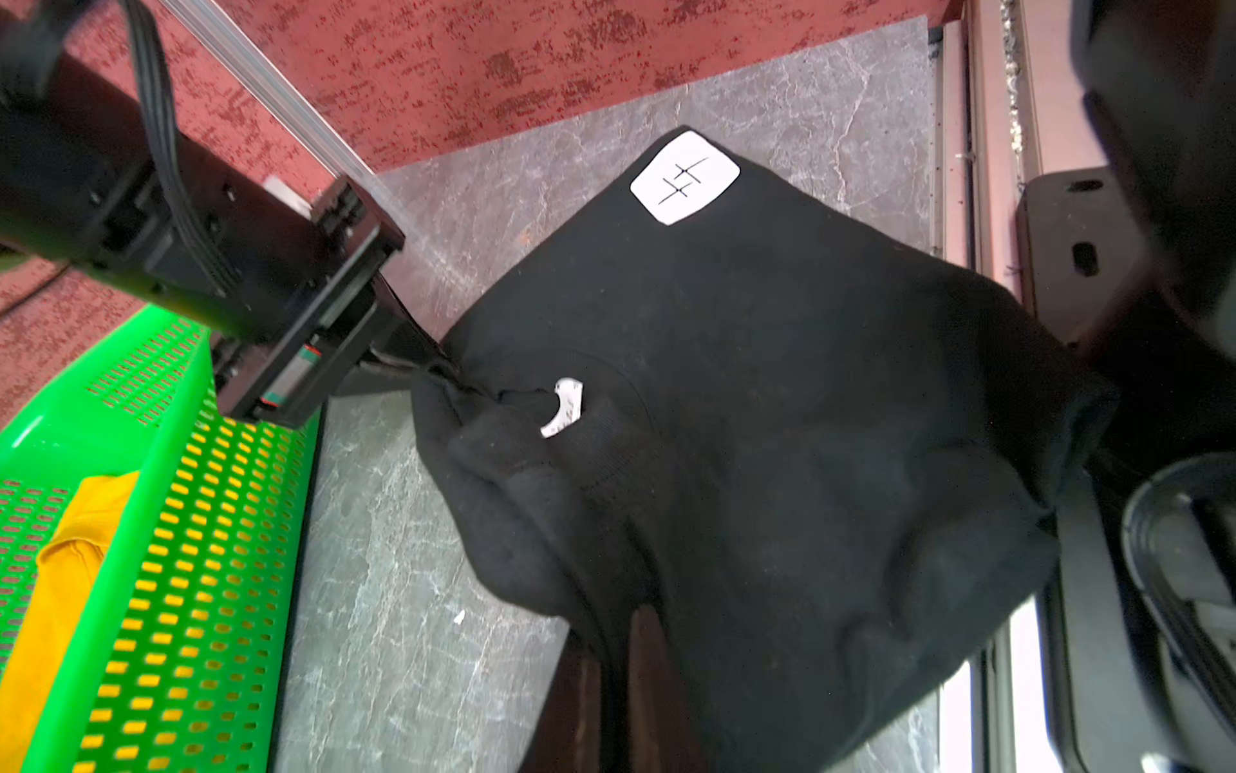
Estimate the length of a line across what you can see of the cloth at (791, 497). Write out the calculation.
Actual size ≈ 28.0 cm
Endpoints: (557, 231), (948, 675)
Size in the image = sqrt((948 - 557)^2 + (675 - 231)^2) = 592 px
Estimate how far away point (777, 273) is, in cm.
21.4
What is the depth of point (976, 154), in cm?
21.9
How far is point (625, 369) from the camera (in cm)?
22.5
